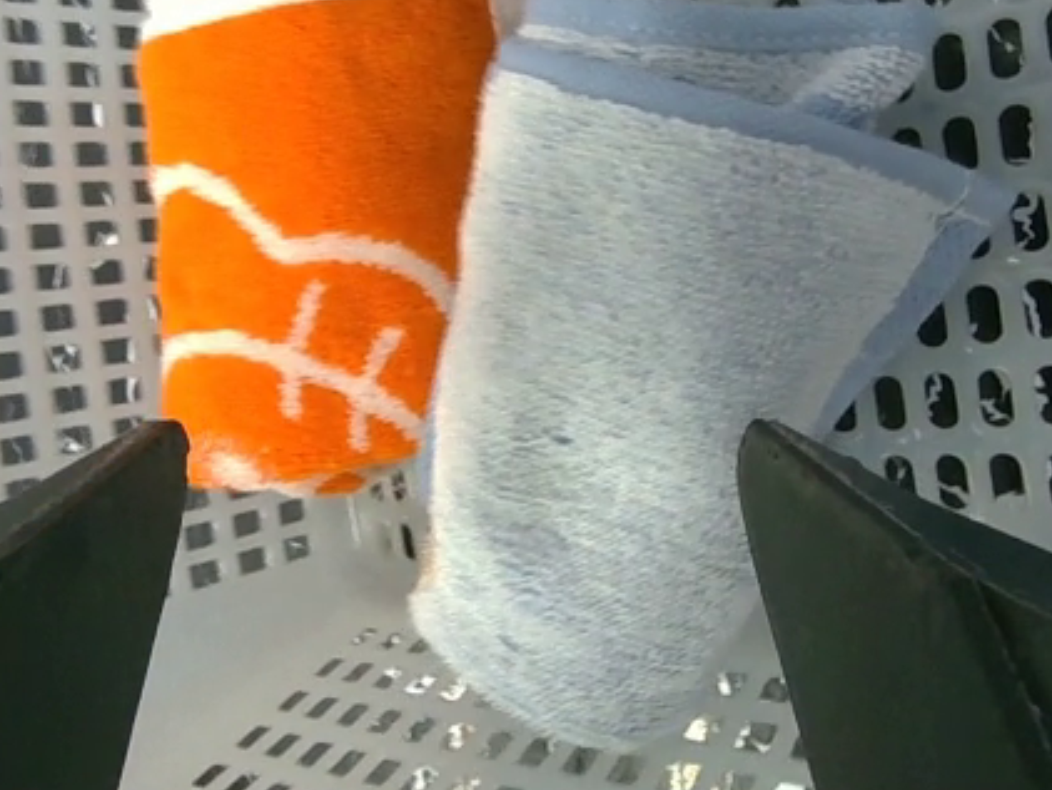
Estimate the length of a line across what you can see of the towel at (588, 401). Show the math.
Actual size ≈ 13.2 cm
Opposite edges: (438, 649), (826, 10)
Apparent size = √((826 − 438)² + (649 − 10)²) = 748 px
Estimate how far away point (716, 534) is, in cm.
16.2
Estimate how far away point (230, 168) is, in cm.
21.0
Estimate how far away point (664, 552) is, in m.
0.165
